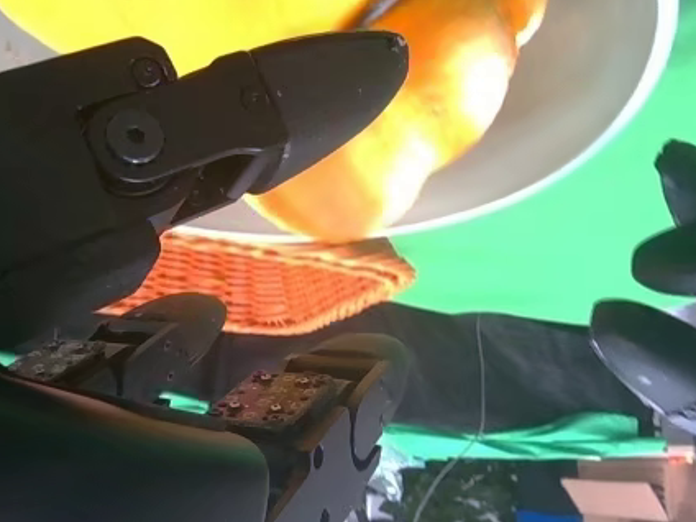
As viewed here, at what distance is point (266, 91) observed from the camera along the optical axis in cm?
8.9

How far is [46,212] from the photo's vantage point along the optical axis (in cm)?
7.0

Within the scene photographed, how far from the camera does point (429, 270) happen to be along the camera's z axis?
0.555m

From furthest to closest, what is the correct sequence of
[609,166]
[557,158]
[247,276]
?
1. [247,276]
2. [609,166]
3. [557,158]

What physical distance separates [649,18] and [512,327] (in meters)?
1.023

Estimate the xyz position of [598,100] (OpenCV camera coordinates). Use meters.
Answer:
(0.070, -0.045, 0.190)

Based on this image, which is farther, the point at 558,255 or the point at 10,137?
the point at 558,255

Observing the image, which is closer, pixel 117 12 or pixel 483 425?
pixel 117 12

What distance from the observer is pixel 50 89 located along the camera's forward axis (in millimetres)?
73

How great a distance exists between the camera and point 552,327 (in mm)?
1160

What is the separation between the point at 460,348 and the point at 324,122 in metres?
1.031

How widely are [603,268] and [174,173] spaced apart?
51.6 centimetres

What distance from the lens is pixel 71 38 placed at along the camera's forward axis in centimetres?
17.6

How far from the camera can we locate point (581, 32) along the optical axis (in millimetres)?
191

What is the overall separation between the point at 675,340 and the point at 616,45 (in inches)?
3.77

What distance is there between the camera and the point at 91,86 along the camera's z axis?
0.076 m

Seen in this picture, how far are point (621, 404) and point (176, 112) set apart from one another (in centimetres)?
123.0

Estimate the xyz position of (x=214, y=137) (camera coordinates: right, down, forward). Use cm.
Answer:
(-1.8, -1.6, 8.3)

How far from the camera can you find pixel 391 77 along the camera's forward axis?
0.106 m

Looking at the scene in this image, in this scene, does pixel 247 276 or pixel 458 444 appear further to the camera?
pixel 458 444

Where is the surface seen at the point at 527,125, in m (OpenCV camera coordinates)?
(0.059, -0.045, 0.221)

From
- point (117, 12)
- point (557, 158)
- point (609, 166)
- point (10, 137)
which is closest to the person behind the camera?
point (10, 137)

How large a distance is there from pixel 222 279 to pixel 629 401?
0.969m
